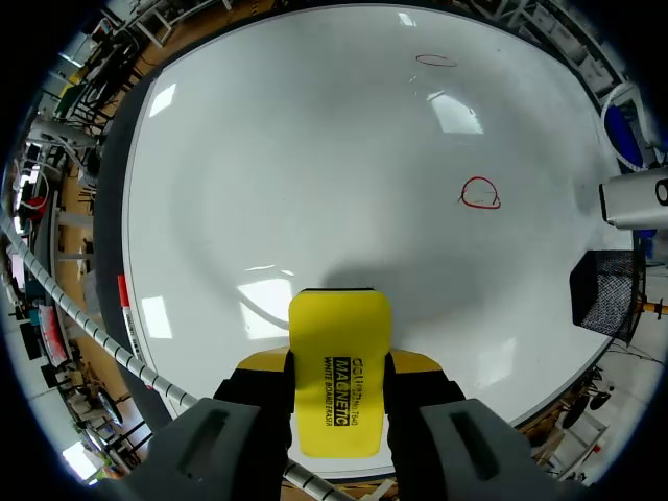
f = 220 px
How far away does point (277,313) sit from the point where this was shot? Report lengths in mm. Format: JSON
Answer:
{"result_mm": 152}
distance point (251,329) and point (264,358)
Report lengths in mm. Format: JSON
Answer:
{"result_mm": 79}
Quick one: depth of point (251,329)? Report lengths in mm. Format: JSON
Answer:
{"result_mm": 153}
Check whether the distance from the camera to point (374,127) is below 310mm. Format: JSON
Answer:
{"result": true}
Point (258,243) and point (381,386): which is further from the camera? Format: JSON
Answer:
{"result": "point (258,243)"}
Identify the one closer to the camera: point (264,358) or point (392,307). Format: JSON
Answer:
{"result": "point (264,358)"}
